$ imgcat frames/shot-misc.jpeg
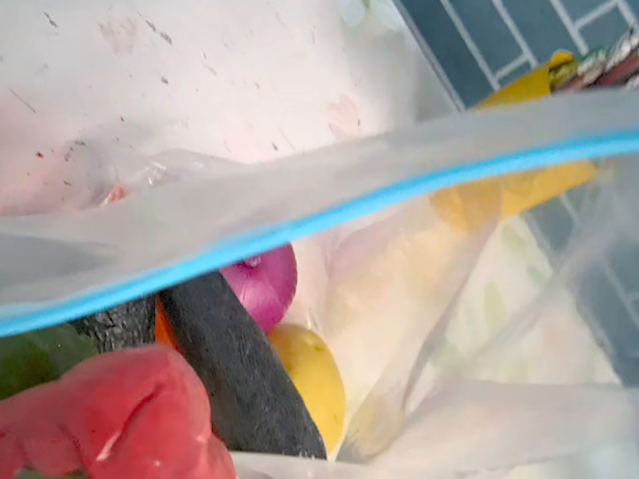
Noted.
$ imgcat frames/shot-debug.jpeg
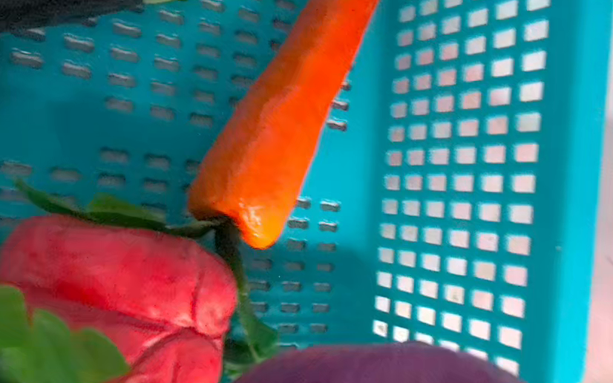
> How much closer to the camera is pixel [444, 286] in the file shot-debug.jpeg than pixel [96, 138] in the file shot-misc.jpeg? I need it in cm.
16.0 cm.
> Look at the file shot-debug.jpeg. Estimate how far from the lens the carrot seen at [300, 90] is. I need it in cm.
19.9 cm.
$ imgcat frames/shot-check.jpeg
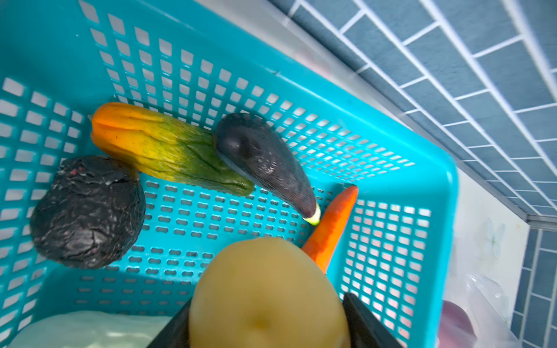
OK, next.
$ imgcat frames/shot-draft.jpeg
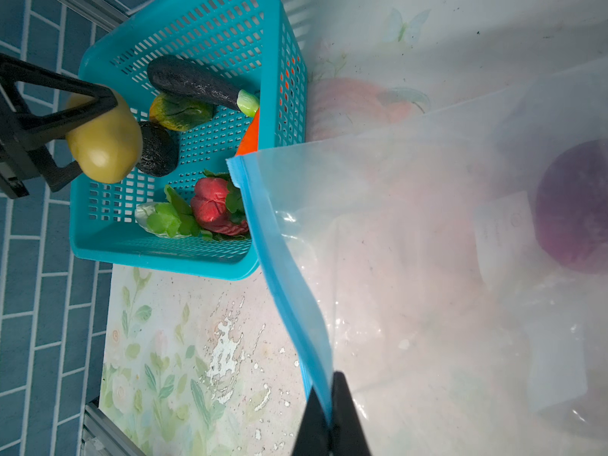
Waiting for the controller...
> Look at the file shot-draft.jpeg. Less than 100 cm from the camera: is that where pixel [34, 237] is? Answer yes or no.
Yes.
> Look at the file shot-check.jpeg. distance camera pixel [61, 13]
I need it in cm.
9.0 cm.
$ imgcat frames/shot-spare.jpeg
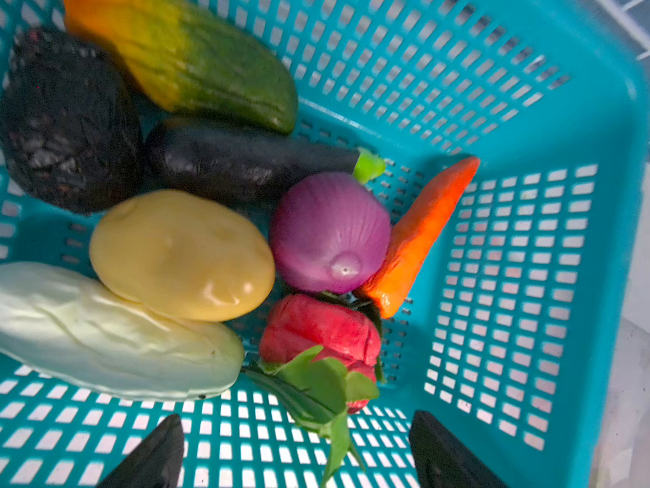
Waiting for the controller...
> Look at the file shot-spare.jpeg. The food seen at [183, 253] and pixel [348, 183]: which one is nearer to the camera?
The food seen at [183, 253].
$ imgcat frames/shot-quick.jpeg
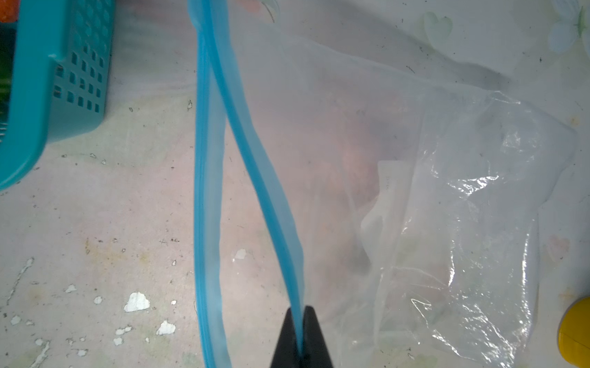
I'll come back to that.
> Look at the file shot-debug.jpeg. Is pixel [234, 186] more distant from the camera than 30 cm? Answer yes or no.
No.
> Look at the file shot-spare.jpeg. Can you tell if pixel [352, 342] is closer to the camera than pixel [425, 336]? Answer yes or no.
Yes.
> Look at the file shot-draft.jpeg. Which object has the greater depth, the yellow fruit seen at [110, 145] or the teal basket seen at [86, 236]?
The teal basket.
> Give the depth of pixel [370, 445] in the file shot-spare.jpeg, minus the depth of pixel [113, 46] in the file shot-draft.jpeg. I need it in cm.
-19.7 cm.
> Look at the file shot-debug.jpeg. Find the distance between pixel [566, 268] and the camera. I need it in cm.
15.5 cm.
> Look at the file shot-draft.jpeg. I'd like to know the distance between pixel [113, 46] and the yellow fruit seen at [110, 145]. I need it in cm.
20.1 cm.
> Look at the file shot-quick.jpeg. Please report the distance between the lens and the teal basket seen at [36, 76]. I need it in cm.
10.1 cm.
